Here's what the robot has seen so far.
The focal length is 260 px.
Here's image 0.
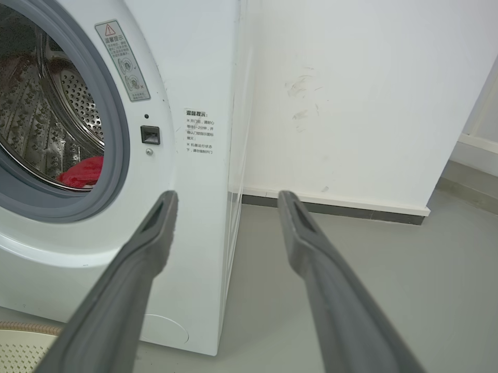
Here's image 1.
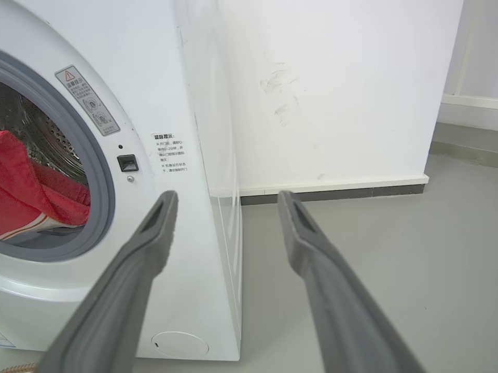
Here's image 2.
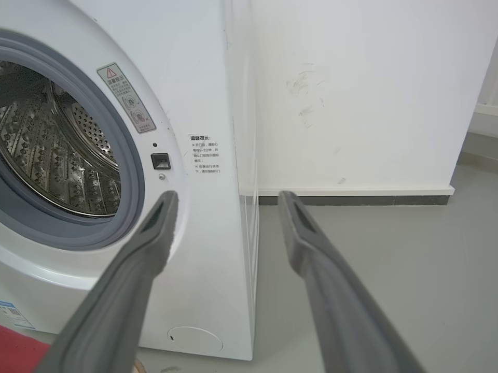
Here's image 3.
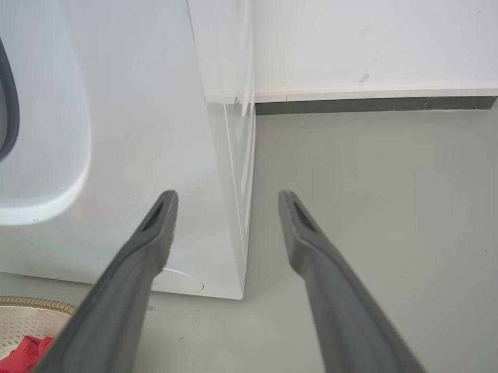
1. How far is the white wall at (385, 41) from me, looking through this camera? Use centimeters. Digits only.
67.2
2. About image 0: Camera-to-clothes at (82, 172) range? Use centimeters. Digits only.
51.4
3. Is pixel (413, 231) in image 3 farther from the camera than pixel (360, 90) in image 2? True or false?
False
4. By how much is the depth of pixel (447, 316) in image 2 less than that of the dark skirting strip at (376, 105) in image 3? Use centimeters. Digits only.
16.7
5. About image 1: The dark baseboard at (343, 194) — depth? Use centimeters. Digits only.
103.1
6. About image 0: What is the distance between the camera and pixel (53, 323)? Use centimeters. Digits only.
52.1
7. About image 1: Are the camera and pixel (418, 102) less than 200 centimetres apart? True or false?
True
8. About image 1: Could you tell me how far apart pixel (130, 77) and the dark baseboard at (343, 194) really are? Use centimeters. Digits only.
93.7
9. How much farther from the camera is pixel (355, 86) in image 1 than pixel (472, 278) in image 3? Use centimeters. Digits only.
37.3
